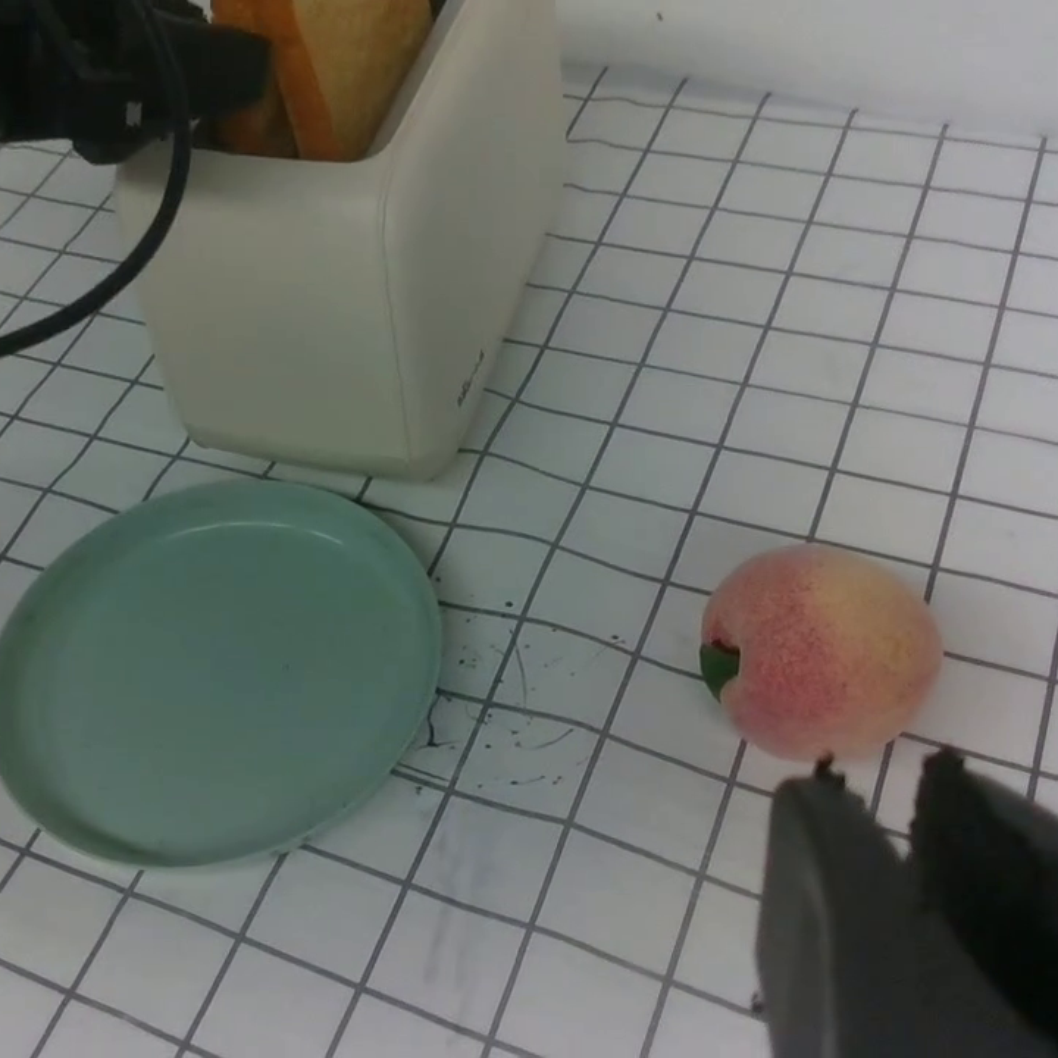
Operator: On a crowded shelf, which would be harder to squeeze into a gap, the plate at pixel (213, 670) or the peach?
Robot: the plate
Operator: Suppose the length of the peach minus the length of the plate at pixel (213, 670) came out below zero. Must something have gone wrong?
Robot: no
